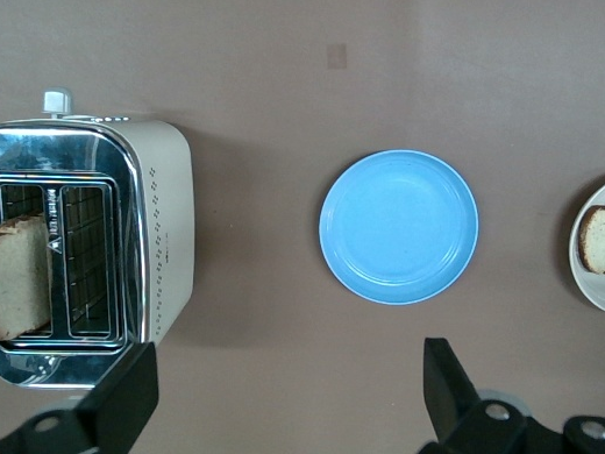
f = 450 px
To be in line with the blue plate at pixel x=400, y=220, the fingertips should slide 109 millimetres to the right.
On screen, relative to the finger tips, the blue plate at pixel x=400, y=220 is higher.
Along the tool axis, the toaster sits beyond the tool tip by 224 millimetres.
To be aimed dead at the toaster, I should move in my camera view up.
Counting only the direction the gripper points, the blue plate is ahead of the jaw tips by 411 millimetres.
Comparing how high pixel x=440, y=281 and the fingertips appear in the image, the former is higher.
